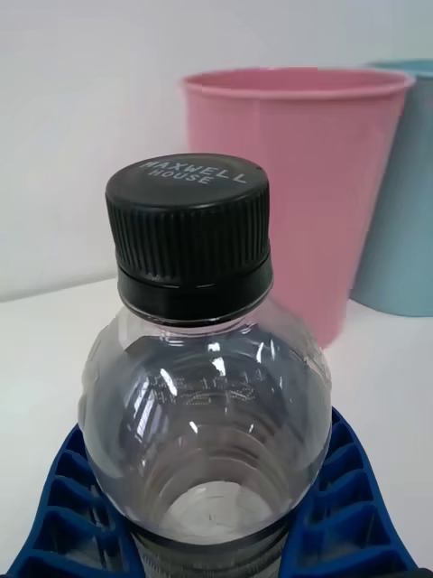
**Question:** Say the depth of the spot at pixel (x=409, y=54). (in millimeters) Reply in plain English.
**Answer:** The depth of the spot at pixel (x=409, y=54) is 410 mm.

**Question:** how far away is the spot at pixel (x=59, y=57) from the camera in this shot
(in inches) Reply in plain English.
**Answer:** Seen from the camera, the spot at pixel (x=59, y=57) lies at a depth of 12.3 in.

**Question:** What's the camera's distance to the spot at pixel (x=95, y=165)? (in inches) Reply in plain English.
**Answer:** The estimated depth of the spot at pixel (x=95, y=165) from the camera is 14.6 in.

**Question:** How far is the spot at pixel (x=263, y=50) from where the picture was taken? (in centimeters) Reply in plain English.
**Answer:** Seen from the camera, the spot at pixel (x=263, y=50) lies at a depth of 36.2 cm.

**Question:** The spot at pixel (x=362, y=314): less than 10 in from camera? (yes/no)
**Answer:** No

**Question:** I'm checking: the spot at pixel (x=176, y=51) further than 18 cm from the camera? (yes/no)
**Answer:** Yes

